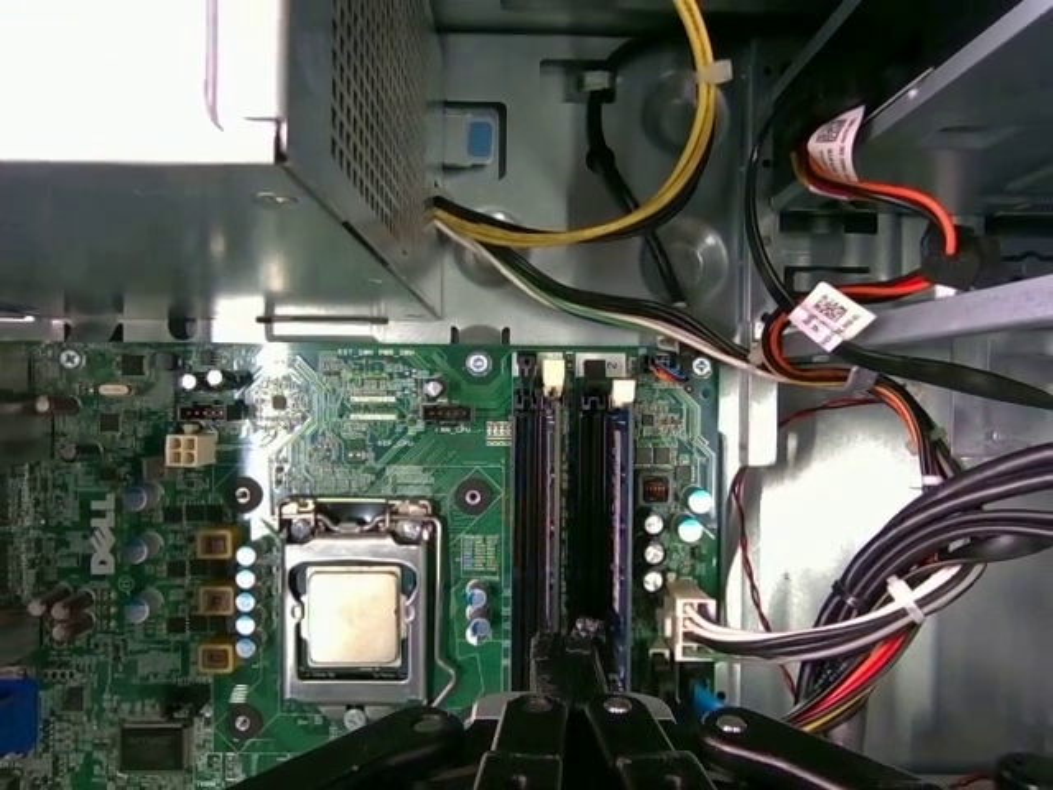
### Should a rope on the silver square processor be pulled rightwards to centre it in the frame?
yes

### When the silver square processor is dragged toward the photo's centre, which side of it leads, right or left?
right

